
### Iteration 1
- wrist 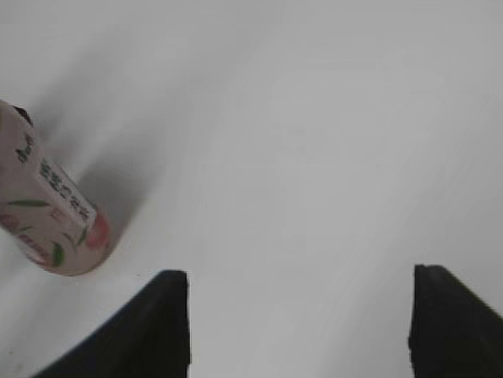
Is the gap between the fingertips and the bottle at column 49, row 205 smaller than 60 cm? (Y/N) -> Y

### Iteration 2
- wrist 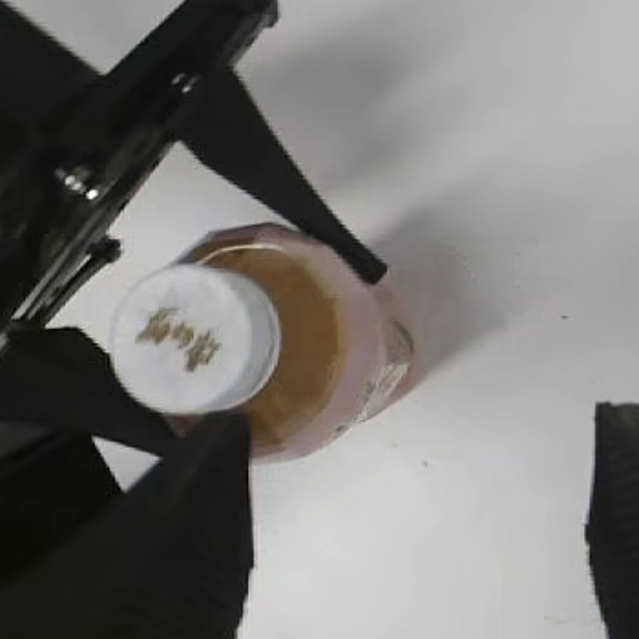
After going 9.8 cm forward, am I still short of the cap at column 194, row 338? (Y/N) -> N
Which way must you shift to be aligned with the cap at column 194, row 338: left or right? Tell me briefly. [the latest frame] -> I'm going with left.
